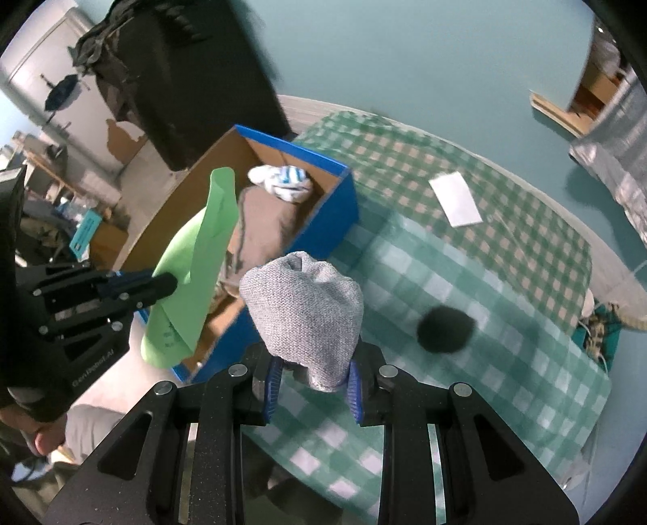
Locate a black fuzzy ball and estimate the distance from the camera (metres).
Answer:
(445, 329), 0.239 metres

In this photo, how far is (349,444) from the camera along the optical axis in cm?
25.5

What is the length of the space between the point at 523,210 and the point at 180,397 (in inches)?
35.87

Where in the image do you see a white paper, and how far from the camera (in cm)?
[455,198], 65.7 cm

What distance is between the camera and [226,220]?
7.23 inches

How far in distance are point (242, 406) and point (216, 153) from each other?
382mm

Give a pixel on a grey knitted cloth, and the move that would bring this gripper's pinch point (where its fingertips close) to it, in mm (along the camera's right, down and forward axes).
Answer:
(307, 311), offset (-3, -18, -41)

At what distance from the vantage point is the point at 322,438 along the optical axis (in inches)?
10.43

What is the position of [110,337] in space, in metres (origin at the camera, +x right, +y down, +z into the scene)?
(-0.104, 0.039, 0.092)

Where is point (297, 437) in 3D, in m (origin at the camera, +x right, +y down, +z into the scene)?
(-0.022, 0.234, 0.272)

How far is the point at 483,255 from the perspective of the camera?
23.45 inches

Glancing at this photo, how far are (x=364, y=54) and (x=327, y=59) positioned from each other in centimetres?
15.6

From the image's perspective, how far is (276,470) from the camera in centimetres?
25.9

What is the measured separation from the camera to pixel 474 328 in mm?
267

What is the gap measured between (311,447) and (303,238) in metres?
0.27

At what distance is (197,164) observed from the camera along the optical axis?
335mm

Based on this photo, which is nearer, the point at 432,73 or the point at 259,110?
the point at 432,73

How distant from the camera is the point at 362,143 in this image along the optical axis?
2.733ft

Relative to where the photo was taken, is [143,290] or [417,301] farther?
[417,301]

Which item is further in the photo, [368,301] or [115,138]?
[115,138]

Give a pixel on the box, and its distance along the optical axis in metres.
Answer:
(335, 202), 0.271 metres
